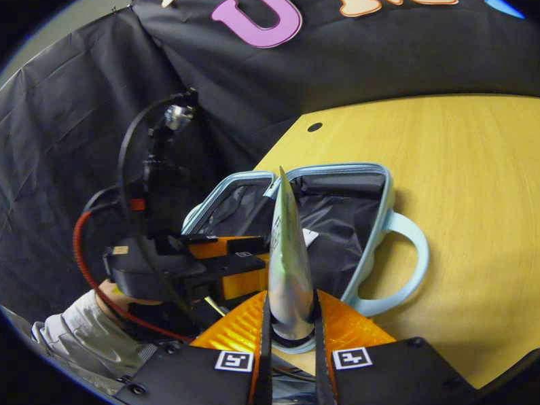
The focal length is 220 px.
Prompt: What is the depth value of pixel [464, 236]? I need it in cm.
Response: 21.5 centimeters

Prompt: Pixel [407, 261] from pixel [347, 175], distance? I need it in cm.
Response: 19.6 centimeters

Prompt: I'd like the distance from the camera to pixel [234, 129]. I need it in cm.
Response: 88.9 centimeters

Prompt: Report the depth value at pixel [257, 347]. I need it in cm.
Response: 8.0 centimeters

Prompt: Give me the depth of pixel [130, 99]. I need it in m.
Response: 0.671 meters

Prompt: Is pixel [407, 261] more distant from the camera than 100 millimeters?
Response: yes

